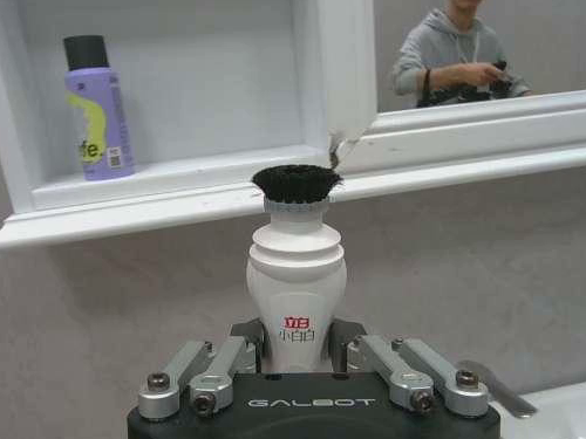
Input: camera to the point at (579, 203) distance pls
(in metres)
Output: 0.573 metres
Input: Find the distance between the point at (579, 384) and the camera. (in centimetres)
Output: 63.6 centimetres
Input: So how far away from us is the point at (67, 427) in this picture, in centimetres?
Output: 50.5 centimetres
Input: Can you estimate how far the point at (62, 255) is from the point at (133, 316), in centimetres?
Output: 9.6 centimetres
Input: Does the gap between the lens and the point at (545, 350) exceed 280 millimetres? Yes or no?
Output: yes
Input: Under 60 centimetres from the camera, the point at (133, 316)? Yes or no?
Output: yes
